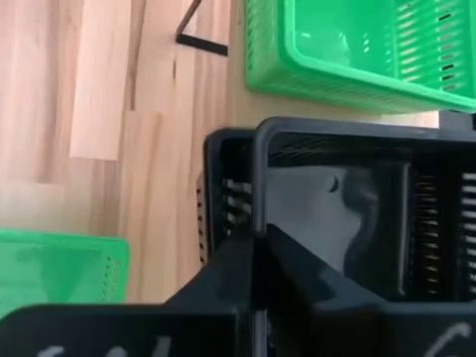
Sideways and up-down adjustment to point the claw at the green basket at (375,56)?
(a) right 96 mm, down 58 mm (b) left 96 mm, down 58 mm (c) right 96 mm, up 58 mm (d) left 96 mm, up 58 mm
(c)

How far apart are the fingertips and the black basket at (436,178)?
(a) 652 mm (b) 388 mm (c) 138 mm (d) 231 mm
(c)

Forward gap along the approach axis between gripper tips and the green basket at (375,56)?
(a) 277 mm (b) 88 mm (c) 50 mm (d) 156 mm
(d)

